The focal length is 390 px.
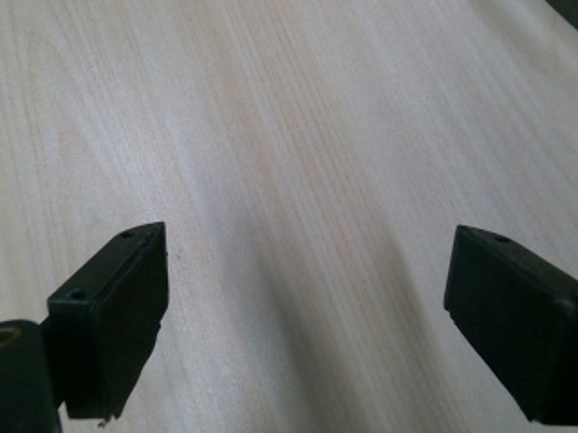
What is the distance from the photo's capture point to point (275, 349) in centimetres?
13.0

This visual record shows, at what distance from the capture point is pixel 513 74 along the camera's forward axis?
0.13m

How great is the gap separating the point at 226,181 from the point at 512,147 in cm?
9.5

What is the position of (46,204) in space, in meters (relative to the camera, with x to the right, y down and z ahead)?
(-0.090, -0.004, 0.140)

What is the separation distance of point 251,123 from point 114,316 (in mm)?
89

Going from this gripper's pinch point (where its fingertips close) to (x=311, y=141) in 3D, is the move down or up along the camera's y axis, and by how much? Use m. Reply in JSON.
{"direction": "up", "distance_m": 0.032}

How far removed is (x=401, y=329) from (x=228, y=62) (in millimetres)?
110

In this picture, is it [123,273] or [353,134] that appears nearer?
[123,273]

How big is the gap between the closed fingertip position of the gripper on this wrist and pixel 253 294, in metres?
0.03

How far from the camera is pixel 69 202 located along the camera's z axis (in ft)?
0.46

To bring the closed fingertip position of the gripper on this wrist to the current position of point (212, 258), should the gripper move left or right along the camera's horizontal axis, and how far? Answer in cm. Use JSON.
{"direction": "left", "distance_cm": 2.9}

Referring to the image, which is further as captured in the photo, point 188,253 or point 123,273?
point 188,253

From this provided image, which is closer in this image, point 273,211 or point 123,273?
point 123,273

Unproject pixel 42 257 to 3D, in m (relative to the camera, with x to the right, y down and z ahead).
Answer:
(-0.090, 0.015, 0.138)

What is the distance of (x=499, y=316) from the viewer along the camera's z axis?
7.6 cm

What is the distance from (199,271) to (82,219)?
0.158 ft

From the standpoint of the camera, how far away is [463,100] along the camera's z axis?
134mm

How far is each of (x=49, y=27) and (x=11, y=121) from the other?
0.130ft

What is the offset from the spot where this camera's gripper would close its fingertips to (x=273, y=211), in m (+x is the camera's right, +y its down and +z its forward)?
(-0.008, -0.008, 0.022)

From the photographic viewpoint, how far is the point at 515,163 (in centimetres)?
13.1

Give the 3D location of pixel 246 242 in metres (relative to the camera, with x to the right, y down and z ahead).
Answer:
(-0.015, 0.009, 0.134)

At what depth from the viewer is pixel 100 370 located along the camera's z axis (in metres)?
0.06

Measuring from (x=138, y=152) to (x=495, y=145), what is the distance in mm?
123

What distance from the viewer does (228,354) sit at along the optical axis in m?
0.13

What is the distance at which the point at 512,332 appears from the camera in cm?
7.2
